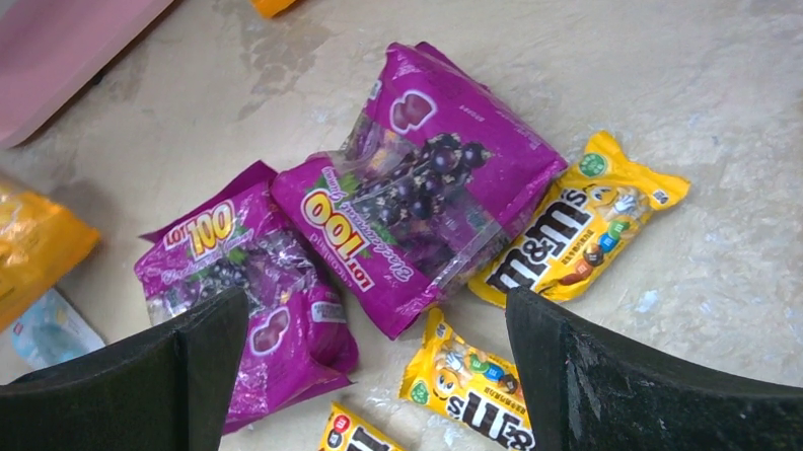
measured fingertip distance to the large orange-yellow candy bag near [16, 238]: 37cm
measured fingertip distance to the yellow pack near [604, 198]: 18cm
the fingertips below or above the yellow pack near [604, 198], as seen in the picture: below
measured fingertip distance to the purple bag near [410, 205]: 10cm
